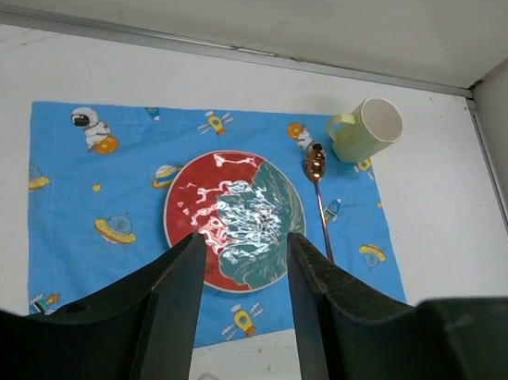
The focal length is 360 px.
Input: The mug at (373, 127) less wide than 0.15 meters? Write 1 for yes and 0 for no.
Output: 1
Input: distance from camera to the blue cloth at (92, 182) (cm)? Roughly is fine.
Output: 50
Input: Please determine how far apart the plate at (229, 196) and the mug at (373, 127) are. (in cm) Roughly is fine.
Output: 27
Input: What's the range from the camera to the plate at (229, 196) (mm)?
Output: 550
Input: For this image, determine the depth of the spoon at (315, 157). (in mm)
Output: 630
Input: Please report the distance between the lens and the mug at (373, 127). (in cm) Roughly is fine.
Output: 61
